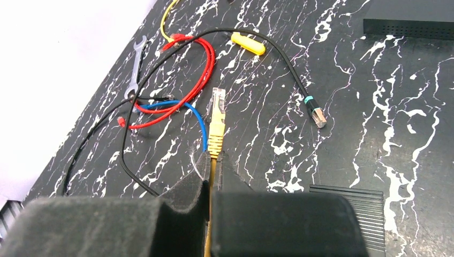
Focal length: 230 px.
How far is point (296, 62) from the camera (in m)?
0.36
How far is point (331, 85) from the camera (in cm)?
31.1
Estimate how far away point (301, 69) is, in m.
0.35
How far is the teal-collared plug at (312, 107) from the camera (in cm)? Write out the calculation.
Physical span ≈ 4.5 cm
Endpoints: (305, 97), (324, 125)
Span in pixels = √((324 − 305)² + (125 − 97)²) = 34 px
Depth = focal length × physical span / span in pixels = 230 × 4.5 / 34 = 30.4 cm
